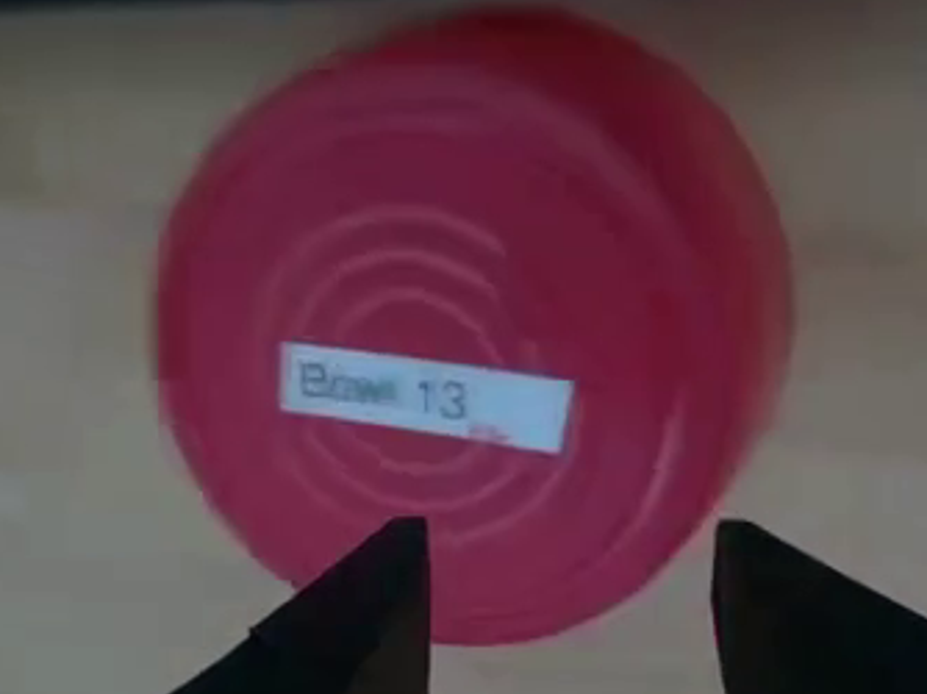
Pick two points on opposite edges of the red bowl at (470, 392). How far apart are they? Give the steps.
Physical size ≈ 9.5 cm
Edges: (208, 154), (729, 477)
Size in the image = √((729 - 208)² + (477 - 154)²) = 613 px
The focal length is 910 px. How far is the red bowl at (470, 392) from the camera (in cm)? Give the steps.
Distance = focal length × physical size / size in the image = 910 × 9.5 / 613 = 14.1 cm
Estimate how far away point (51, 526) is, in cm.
24.1
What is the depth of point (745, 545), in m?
0.092
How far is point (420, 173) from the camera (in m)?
0.131
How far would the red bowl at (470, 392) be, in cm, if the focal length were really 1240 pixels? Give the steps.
Distance = focal length × physical size / size in the image = 1240 × 9.5 / 613 = 19.2 cm
